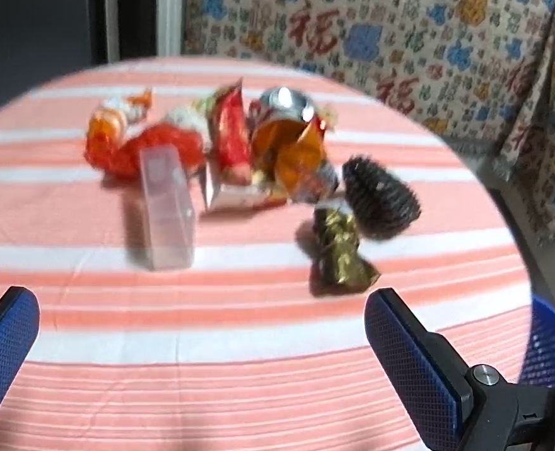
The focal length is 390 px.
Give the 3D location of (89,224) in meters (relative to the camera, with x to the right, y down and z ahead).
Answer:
(-0.160, 0.002, 0.308)

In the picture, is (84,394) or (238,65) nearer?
(84,394)

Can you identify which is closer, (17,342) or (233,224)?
(17,342)

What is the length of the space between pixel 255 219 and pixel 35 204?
205mm

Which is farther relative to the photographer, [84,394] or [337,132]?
[337,132]

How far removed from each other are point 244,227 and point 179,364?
5.47 inches

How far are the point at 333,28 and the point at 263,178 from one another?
1.986 ft

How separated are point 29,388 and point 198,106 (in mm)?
336

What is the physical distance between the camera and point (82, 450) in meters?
0.186

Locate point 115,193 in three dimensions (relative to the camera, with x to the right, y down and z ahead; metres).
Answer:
(-0.150, -0.028, 0.339)

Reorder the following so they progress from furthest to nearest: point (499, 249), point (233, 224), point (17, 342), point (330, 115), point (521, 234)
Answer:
1. point (521, 234)
2. point (330, 115)
3. point (499, 249)
4. point (233, 224)
5. point (17, 342)

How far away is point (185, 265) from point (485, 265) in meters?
0.300

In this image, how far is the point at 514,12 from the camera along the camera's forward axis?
2.441 feet

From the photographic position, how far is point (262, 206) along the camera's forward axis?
1.196ft

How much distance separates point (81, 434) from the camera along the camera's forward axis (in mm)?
193

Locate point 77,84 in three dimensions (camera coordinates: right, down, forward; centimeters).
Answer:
(-28.2, -20.0, 47.6)

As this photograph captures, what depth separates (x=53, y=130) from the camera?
1.280 ft

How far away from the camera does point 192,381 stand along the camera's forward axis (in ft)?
0.782

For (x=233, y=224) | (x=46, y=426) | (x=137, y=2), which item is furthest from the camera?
(x=137, y=2)

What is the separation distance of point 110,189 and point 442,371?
0.335 m

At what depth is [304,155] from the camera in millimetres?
344

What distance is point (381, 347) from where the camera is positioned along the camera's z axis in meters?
0.107

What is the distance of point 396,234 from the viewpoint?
37.4 centimetres
